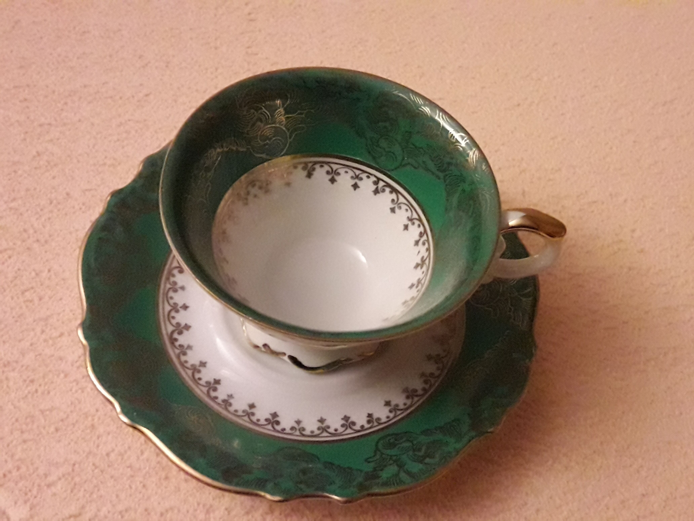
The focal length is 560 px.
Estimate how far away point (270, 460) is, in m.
0.18
